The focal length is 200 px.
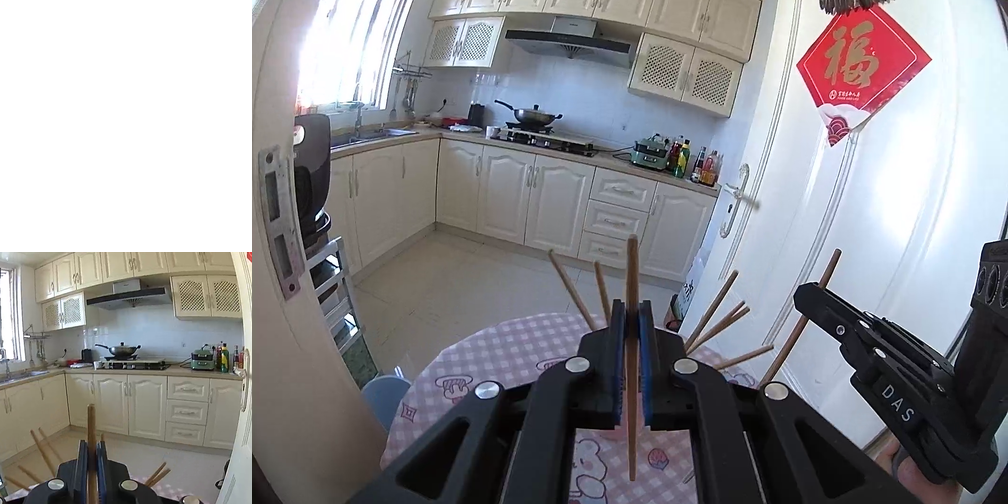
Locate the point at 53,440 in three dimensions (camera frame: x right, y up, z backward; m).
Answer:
(-0.826, -0.718, -2.075)

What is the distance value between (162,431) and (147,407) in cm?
28.8

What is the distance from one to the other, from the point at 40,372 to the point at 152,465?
1.60 metres

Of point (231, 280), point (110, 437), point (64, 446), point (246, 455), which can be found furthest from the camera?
point (110, 437)

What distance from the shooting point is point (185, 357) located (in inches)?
87.30

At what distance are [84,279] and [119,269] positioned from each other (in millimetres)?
462

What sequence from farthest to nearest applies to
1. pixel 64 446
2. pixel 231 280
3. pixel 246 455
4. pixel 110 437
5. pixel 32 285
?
pixel 32 285 → pixel 110 437 → pixel 64 446 → pixel 231 280 → pixel 246 455

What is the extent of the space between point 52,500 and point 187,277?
7.009 ft

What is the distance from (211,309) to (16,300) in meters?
2.35

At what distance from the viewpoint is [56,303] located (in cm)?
246.9

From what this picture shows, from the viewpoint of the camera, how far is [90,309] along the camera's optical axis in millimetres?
2416

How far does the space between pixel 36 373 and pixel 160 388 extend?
54.86 inches

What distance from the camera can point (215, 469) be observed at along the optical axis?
145.6 cm

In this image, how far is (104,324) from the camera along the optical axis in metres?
2.56

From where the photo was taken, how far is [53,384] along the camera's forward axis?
6.908ft

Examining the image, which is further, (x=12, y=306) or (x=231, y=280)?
(x=12, y=306)

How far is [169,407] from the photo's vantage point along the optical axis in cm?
184.6

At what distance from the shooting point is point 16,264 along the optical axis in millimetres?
2125

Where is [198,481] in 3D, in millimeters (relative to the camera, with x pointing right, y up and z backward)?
(616, -785, -1347)

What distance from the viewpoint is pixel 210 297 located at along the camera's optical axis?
174.1 cm

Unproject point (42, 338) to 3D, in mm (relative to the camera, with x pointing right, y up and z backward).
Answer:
(-1157, 583, -2606)

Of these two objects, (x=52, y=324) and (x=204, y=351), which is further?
(x=52, y=324)
